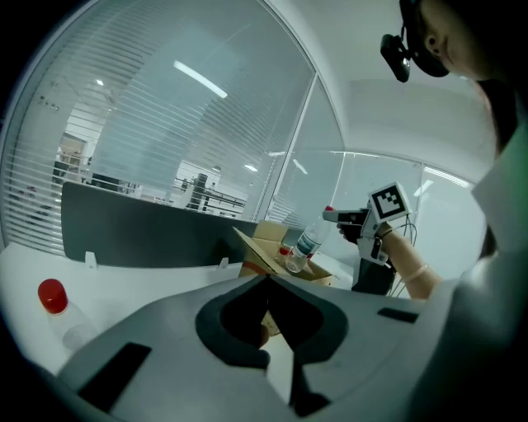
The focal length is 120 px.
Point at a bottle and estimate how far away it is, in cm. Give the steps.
Pixel: (312, 237)
Endpoints: (299, 238), (316, 250)
Size in the image = √((316 − 299)² + (250 − 238)²) = 21 px
True size ≈ 5.8 cm
Distance = focal length × true size / size in the image = 120 × 5.8 / 21 = 33.1 cm
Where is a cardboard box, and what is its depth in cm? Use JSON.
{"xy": [257, 250], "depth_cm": 31.9}
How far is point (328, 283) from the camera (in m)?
0.37
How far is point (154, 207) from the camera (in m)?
0.32
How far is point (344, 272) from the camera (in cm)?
107.4
